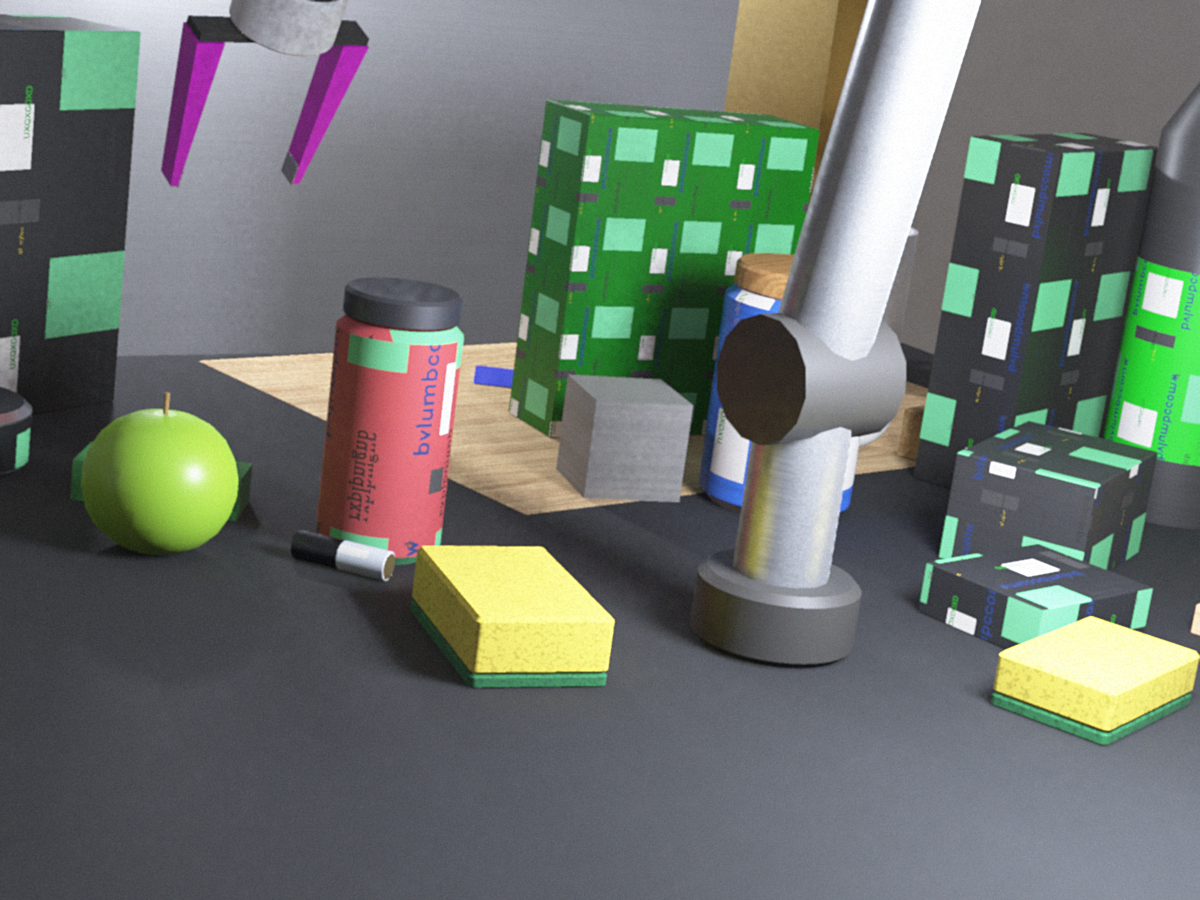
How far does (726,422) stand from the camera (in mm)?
1260

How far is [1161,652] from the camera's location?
1.036 meters

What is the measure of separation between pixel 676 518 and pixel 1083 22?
273.0 centimetres

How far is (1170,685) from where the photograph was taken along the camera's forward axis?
1.023 meters

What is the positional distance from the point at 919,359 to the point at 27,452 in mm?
812

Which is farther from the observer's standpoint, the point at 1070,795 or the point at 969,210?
the point at 969,210

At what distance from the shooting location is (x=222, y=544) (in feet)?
3.597

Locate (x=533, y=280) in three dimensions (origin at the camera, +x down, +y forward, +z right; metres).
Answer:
(-0.106, 1.390, -0.041)

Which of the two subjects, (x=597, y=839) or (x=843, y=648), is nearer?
(x=597, y=839)

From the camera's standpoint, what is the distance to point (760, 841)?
839 millimetres

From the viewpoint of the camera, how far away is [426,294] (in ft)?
3.550

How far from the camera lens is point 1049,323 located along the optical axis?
1349 millimetres

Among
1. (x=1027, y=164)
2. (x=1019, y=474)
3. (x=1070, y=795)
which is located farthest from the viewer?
(x=1027, y=164)

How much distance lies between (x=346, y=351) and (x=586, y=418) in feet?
0.716

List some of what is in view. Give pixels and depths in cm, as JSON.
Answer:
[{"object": "box", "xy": [647, 243], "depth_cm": 136.9}]

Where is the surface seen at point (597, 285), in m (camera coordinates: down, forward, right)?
(-0.100, 1.360, -0.002)

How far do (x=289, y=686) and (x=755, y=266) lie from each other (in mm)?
433

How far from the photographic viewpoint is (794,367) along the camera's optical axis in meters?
0.990
